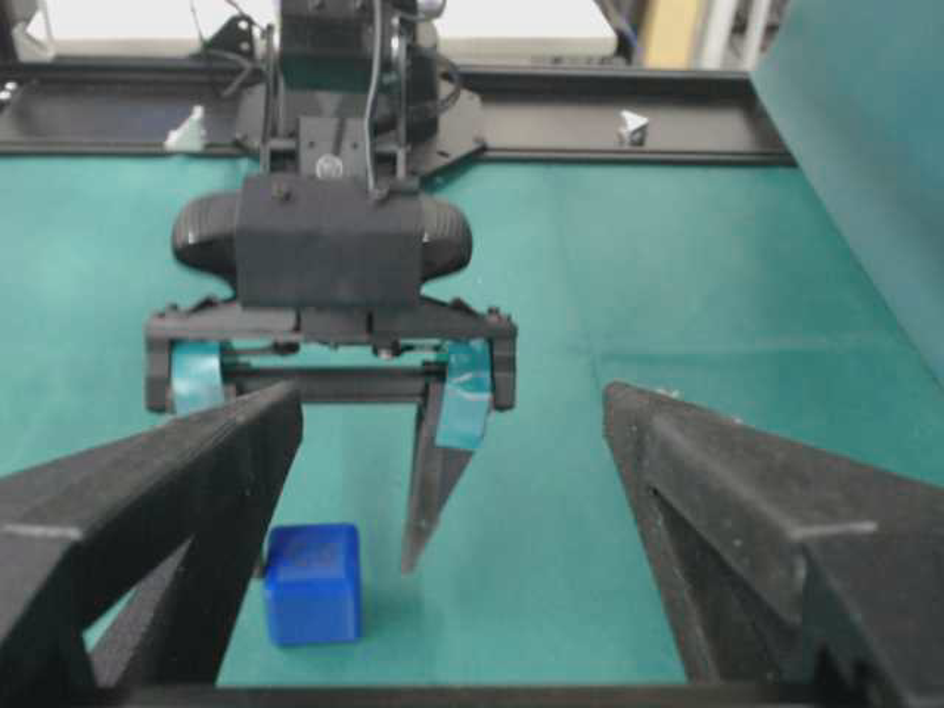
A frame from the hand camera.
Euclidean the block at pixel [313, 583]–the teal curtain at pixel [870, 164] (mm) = 471
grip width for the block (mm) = 37
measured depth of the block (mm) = 365
